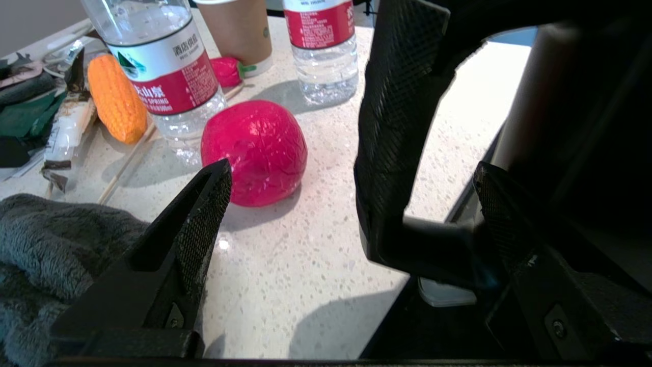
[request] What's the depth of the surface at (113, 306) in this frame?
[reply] approximately 2.6 in
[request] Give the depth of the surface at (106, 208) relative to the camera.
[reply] approximately 10.6 in
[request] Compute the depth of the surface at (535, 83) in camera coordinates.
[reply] approximately 3.9 in
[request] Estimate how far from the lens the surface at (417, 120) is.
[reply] approximately 3.7 in
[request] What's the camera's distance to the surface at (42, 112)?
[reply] approximately 14.2 in
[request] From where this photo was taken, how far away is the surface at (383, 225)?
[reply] approximately 4.9 in
